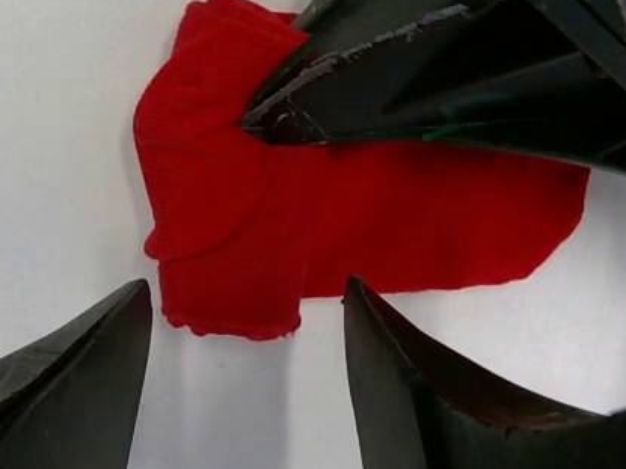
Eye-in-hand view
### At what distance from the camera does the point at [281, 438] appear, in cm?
20.8cm.

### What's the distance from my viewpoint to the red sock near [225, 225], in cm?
16.0cm.

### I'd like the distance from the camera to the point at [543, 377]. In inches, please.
9.0in.

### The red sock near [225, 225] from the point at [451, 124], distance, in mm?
64mm.

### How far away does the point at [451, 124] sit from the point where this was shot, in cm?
14.7cm.

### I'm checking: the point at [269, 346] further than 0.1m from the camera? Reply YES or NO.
YES.

